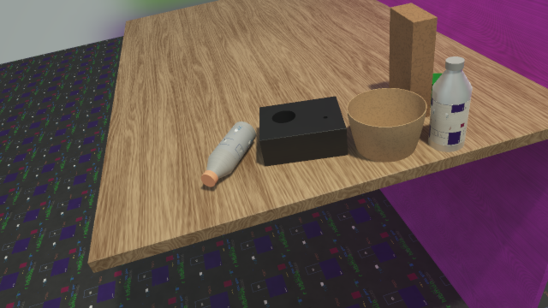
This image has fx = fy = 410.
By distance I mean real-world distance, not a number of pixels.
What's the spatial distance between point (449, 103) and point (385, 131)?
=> 0.121 meters
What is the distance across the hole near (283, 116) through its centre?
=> 0.050 meters
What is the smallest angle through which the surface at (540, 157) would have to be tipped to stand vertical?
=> 0 deg
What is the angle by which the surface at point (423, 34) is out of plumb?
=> 0 deg
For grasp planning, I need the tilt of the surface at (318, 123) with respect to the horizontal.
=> 0 deg
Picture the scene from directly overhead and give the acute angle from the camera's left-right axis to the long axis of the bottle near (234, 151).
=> 69 deg
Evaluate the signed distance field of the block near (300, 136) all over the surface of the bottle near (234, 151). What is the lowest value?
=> 0.014 meters
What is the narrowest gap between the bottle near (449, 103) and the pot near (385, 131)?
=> 0.009 meters
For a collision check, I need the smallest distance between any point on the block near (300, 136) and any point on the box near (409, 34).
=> 0.138 meters
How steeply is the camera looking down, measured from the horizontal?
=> 35 deg
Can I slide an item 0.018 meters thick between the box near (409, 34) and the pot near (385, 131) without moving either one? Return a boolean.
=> True
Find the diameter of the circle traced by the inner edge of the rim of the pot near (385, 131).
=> 0.143 meters
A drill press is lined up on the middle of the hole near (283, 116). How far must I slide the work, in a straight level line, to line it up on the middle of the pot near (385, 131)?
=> 0.204 meters
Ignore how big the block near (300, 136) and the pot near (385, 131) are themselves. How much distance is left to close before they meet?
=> 0.008 meters
